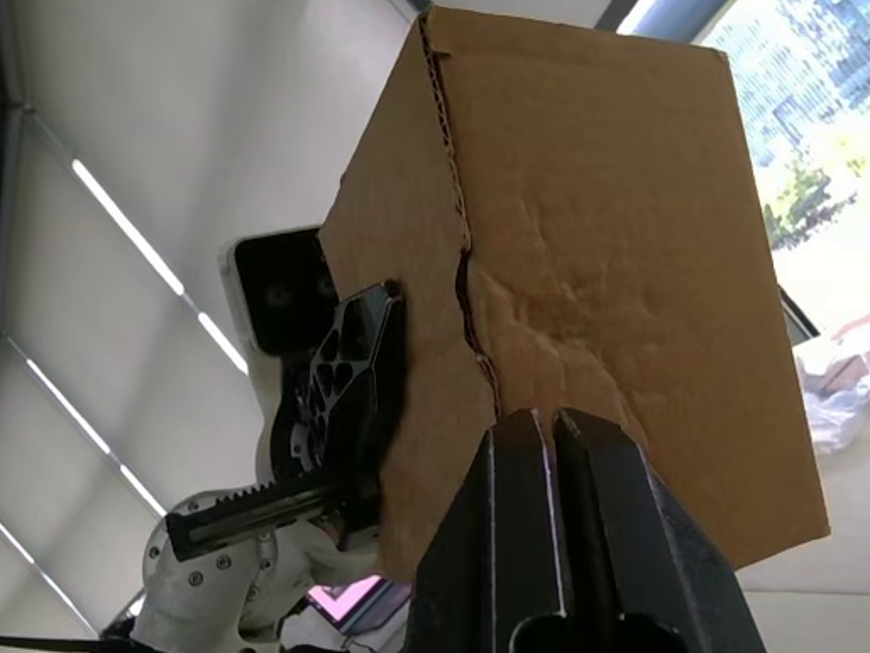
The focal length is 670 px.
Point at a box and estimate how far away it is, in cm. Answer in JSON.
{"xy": [549, 180], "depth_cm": 11.4}
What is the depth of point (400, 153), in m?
0.126
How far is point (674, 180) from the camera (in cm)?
12.8
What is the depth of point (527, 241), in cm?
11.1
